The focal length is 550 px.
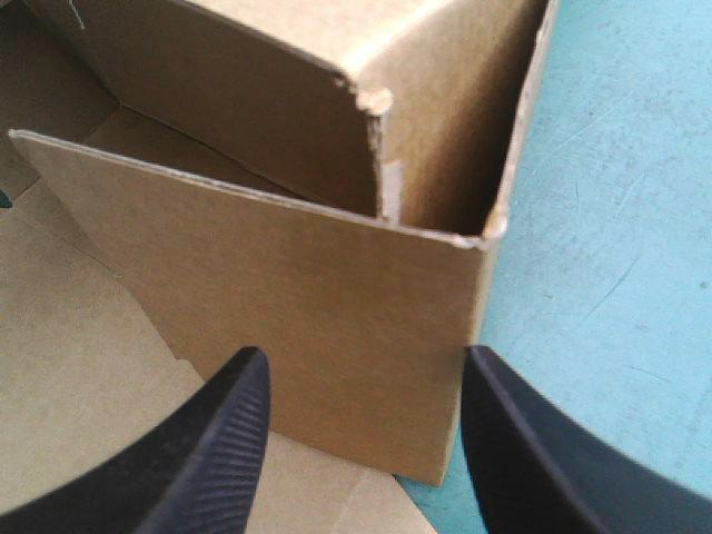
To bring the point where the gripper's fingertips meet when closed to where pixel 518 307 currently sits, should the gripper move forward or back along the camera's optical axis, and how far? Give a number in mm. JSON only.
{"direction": "forward", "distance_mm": 158}

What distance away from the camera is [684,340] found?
0.263m

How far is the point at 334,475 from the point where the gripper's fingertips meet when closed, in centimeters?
15.0

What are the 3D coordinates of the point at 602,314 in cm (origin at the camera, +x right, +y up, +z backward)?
(12.2, -3.6, -27.3)

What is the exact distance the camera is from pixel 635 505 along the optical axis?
0.064 m

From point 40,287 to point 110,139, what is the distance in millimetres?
102

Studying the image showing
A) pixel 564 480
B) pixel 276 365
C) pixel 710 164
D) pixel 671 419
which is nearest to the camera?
pixel 564 480

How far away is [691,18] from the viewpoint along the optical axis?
1.165 feet

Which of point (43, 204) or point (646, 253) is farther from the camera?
point (43, 204)

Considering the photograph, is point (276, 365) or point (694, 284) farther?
point (694, 284)

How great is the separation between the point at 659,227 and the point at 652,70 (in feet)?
0.364

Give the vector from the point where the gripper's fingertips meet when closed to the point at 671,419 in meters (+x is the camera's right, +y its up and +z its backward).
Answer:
(0.140, -0.048, -0.125)

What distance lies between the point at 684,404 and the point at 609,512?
226mm

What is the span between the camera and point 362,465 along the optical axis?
253 millimetres

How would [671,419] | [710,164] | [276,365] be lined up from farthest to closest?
[710,164] → [671,419] → [276,365]

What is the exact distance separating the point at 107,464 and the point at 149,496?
0.013m

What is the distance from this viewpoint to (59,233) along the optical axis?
331mm

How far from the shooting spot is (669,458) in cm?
24.1

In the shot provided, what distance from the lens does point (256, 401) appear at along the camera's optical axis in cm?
10.9

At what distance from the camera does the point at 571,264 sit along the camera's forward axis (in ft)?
0.943

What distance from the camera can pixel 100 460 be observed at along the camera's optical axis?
267mm

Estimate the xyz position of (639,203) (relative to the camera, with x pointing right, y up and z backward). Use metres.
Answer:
(0.153, 0.021, -0.299)

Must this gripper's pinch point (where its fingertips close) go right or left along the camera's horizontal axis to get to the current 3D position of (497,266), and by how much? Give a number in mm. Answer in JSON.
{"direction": "right", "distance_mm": 75}

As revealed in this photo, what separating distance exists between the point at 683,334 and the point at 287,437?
0.195 meters

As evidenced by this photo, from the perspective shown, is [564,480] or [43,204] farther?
[43,204]

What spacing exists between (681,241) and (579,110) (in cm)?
9.7

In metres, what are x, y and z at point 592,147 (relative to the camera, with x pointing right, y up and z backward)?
(0.137, 0.054, -0.319)
